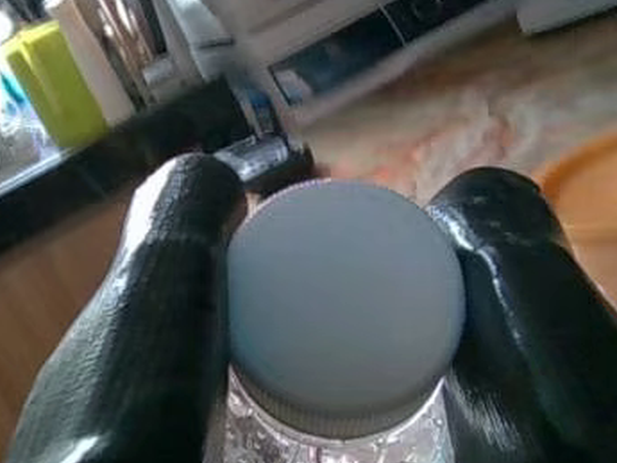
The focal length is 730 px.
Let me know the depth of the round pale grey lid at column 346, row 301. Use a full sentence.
The picture puts the round pale grey lid at column 346, row 301 at a depth of 80 millimetres.
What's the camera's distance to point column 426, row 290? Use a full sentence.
The camera is separated from point column 426, row 290 by 80 millimetres.
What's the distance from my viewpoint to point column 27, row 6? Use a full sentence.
Point column 27, row 6 appears at a camera distance of 1211 millimetres.
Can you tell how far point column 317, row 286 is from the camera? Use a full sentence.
From the viewpoint of this photo, point column 317, row 286 is 81 millimetres away.
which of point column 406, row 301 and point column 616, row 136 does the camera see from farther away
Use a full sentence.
Between point column 406, row 301 and point column 616, row 136, the one lying at greater depth is point column 616, row 136.
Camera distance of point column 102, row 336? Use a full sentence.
Measured from the camera, point column 102, row 336 is 65 millimetres away.
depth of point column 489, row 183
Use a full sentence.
The scene depth at point column 489, row 183 is 92 millimetres.
